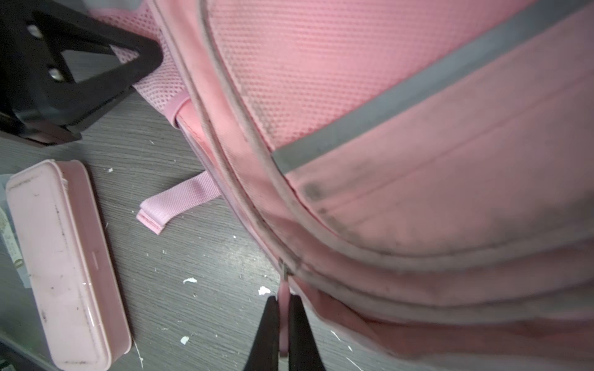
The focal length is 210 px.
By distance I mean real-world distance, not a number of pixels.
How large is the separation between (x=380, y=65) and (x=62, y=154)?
0.320 meters

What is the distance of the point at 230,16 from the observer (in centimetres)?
8.9

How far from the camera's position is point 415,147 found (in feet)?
0.245

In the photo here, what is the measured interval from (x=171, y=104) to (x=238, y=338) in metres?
0.191

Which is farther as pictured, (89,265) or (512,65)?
(89,265)

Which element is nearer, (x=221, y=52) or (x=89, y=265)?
(x=221, y=52)

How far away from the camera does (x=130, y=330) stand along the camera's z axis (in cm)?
22.6

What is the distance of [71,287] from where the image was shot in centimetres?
20.0

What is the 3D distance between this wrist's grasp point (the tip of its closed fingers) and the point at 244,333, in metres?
0.122

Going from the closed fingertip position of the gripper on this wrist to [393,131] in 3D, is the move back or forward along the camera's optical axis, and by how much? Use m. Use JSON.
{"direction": "back", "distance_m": 0.020}

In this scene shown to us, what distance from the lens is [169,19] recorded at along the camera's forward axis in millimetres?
106

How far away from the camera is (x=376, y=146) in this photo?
0.076 meters

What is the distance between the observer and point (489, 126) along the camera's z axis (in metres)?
0.071

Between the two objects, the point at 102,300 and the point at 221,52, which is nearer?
the point at 221,52

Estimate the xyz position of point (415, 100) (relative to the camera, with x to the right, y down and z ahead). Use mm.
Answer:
(45, -28, 72)

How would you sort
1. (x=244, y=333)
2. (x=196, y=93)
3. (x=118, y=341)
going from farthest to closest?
1. (x=118, y=341)
2. (x=244, y=333)
3. (x=196, y=93)

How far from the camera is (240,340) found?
0.187 m

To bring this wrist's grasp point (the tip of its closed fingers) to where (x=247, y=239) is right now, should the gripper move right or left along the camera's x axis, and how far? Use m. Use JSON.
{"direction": "left", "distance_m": 0.031}

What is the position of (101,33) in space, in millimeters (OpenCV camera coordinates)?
(-116, -90, 131)

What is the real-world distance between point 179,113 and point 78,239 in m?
0.163

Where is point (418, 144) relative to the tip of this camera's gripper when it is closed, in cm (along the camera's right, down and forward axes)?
(4.9, -6.4, -2.0)

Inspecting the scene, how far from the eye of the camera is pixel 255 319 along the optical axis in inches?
7.12

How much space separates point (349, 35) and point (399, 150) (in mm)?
44

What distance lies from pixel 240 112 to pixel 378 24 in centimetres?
6.0

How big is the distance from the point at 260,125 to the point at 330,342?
6.52 inches

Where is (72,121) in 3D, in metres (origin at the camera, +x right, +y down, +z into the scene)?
(-0.126, -0.036, 0.123)

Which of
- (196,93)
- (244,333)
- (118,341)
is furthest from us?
(118,341)
